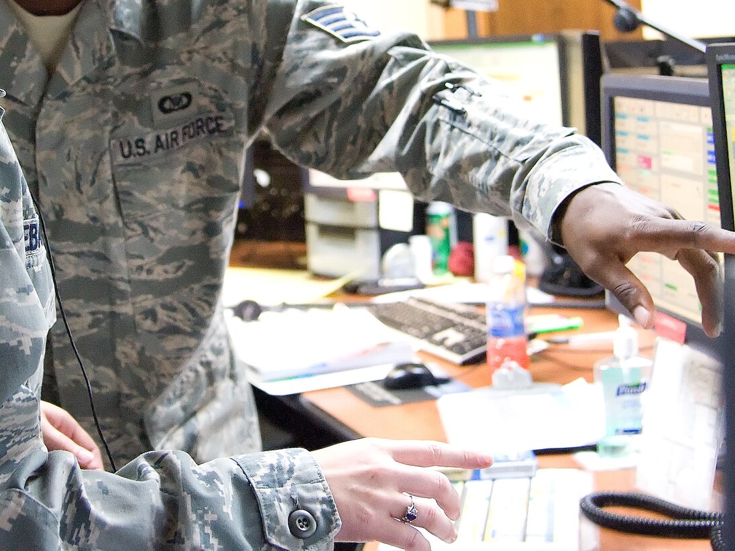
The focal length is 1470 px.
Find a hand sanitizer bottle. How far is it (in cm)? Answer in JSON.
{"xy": [622, 390], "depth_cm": 166.2}
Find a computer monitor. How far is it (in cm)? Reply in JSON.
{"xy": [667, 177], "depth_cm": 181.4}
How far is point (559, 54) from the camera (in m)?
2.483
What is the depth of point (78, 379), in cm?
166.2
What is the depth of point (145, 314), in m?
1.684
